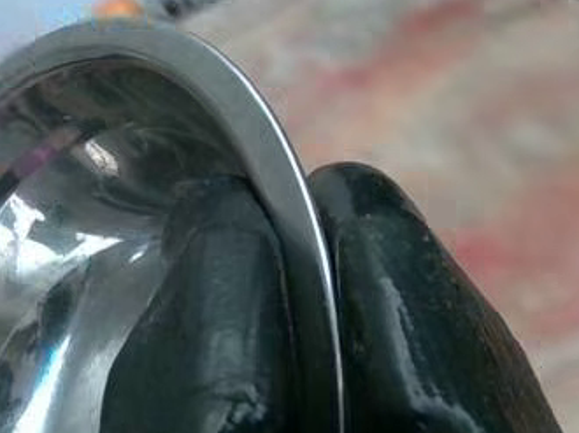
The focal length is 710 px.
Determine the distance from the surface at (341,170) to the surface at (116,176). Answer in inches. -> 3.1 inches
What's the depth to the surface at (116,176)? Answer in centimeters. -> 15.0 centimeters
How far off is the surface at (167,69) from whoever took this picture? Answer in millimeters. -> 107 millimeters
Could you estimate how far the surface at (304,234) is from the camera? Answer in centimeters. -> 7.4 centimeters
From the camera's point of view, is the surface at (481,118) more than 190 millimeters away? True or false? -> true
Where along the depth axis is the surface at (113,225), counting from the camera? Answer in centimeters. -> 15.6 centimeters
